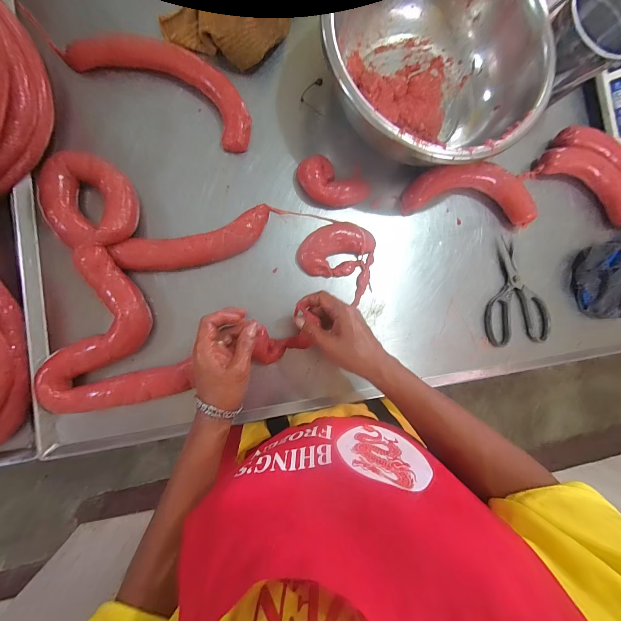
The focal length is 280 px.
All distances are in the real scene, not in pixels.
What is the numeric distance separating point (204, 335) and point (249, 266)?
14.6 centimetres

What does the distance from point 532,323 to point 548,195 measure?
9.73 inches

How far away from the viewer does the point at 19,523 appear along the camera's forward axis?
3.906 feet

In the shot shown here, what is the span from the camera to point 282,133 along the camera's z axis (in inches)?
19.38

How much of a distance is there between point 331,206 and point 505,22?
15.09 inches

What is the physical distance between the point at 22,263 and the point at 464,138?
72.5cm

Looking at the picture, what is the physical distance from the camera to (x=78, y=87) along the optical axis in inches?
16.95

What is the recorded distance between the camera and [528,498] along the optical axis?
0.269 meters

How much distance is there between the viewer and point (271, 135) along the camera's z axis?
480 mm

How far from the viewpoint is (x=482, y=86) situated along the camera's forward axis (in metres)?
0.478

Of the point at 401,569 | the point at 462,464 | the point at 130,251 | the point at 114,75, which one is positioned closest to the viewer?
the point at 401,569

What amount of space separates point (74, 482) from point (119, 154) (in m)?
1.357

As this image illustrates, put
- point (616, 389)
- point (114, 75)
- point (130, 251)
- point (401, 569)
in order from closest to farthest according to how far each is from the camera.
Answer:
point (401, 569)
point (130, 251)
point (114, 75)
point (616, 389)

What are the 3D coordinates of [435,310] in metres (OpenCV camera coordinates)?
(0.223, -0.001, 0.504)

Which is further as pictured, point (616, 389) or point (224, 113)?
point (616, 389)

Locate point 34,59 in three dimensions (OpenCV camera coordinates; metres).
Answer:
(-0.381, -0.346, 0.385)

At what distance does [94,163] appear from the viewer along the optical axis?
39.5 centimetres

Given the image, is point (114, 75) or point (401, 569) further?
point (114, 75)

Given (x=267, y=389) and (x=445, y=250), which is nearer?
(x=267, y=389)

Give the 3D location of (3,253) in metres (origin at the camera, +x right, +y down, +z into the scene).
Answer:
(-0.455, -0.085, 0.415)

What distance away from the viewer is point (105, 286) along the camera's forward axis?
388 millimetres

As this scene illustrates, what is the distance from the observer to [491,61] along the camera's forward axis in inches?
18.16

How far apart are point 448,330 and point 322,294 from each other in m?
0.265
